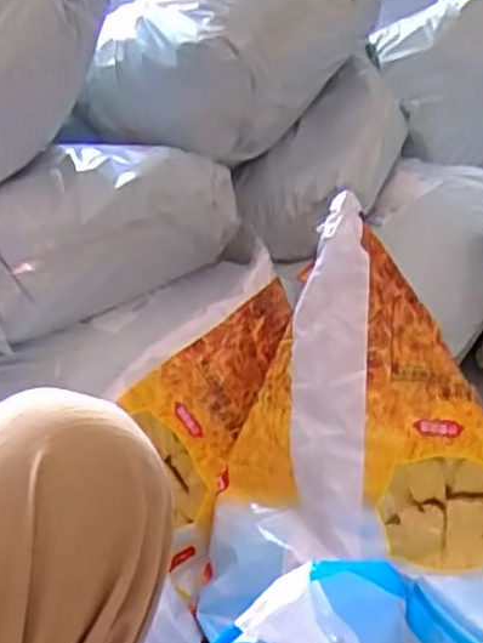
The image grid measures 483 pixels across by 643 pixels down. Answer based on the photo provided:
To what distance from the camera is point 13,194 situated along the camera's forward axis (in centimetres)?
82.0

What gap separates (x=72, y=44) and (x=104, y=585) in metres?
0.611

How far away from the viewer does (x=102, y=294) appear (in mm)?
866

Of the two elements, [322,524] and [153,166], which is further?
[153,166]

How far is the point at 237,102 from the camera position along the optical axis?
36.23 inches

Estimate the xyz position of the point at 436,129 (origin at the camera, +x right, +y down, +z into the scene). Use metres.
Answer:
(0.275, -0.265, 1.198)

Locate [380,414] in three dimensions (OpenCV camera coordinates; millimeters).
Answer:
(120, 82, 680)

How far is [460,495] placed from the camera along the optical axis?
0.673 meters

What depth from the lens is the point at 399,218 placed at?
40.50 inches

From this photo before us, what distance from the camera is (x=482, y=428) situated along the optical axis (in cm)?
68.6

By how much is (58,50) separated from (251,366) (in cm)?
37.0

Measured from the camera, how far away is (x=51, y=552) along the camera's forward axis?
0.391 m

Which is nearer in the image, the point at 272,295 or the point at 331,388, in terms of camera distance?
the point at 331,388

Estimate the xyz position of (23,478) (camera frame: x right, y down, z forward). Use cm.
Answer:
(-11.2, 8.0, 38.7)

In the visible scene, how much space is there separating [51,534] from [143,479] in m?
0.057

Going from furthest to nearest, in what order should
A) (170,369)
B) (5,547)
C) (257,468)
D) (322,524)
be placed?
(170,369)
(257,468)
(322,524)
(5,547)

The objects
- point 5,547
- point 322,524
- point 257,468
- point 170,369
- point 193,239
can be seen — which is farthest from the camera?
point 193,239

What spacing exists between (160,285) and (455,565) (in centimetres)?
46.5

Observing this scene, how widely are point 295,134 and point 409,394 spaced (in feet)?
1.591

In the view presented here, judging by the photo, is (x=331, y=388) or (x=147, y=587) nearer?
(x=147, y=587)

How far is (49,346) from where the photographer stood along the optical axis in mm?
831

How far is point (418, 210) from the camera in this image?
1.034 meters
